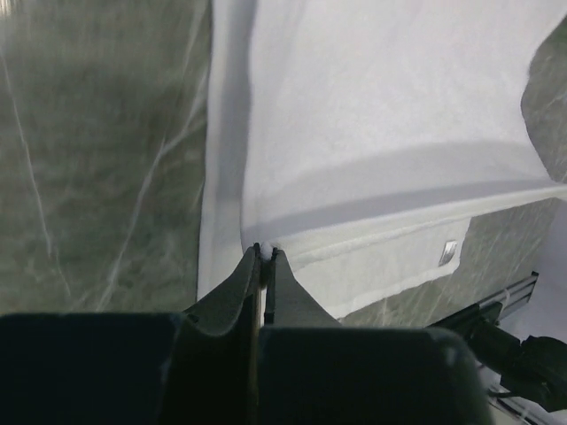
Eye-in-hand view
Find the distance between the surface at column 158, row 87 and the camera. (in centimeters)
16.8
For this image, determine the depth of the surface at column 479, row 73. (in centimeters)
31.7
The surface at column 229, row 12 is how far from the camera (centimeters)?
17.6
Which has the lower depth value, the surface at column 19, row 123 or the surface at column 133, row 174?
surface at column 19, row 123
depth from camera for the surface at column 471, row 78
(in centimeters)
31.1
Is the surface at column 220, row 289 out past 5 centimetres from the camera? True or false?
True.
